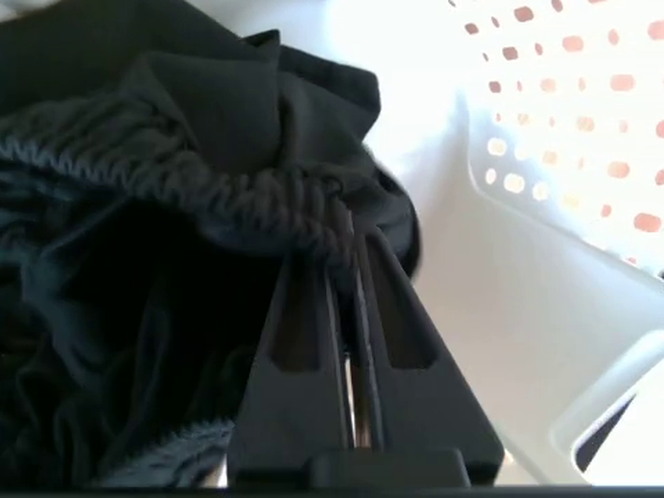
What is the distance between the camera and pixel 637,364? 32 centimetres
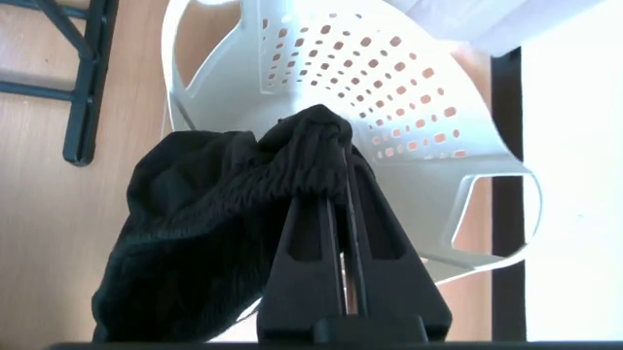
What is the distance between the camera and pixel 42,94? 56 centimetres
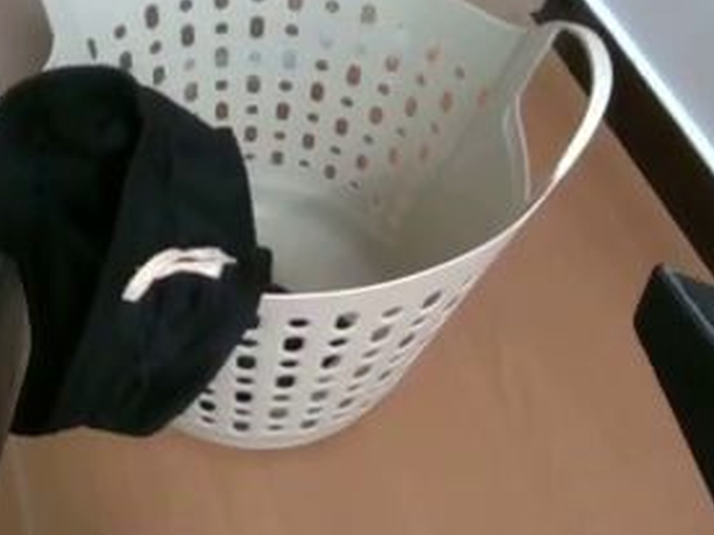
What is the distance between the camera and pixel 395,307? 59 centimetres
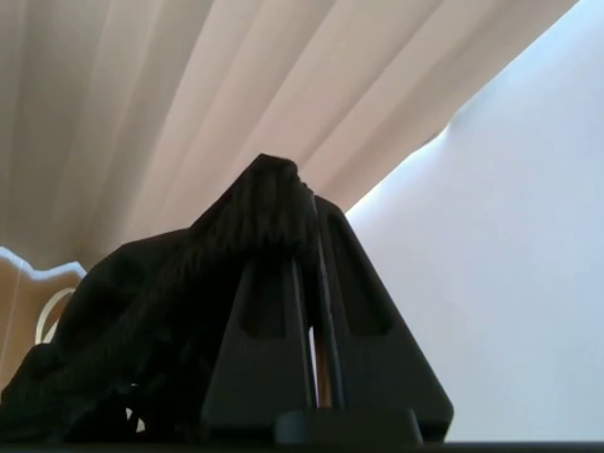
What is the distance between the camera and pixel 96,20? 64 centimetres
